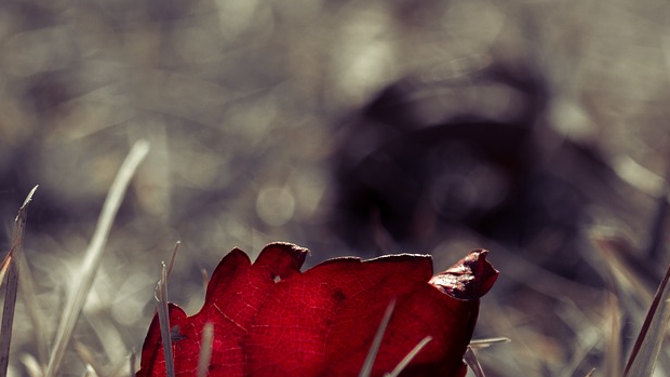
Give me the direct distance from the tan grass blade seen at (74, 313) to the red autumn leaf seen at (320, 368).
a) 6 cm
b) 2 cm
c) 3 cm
c
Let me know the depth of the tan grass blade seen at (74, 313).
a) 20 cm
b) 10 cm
a
